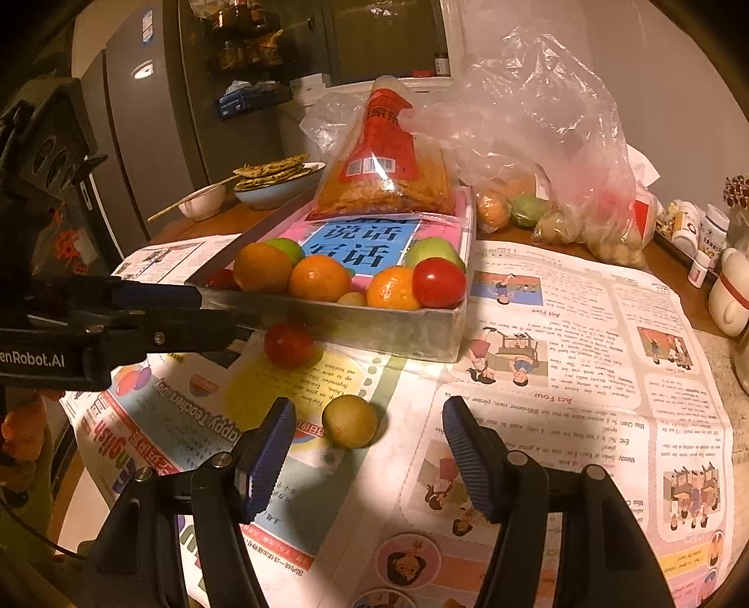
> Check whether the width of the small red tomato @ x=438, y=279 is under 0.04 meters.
yep
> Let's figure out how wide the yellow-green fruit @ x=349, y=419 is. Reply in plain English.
The estimated width of the yellow-green fruit @ x=349, y=419 is 0.026 meters.
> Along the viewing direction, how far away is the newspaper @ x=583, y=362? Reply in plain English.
The newspaper @ x=583, y=362 is at a depth of 0.152 meters.
